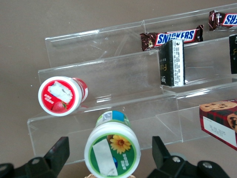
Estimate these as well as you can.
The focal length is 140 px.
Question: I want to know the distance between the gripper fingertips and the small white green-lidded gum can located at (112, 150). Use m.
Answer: 0.022 meters

